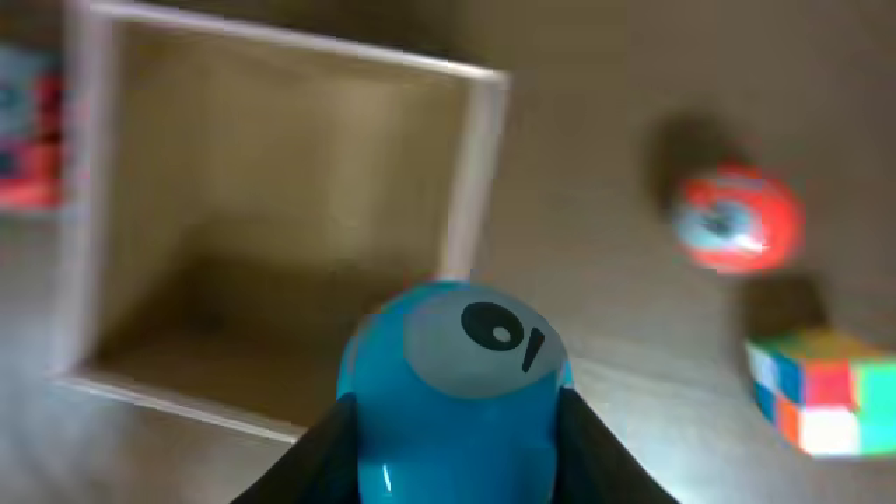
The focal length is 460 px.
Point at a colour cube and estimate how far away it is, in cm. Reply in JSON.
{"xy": [822, 375], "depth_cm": 24.2}
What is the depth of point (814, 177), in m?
0.273
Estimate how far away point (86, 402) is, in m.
0.350
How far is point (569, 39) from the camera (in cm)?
27.6
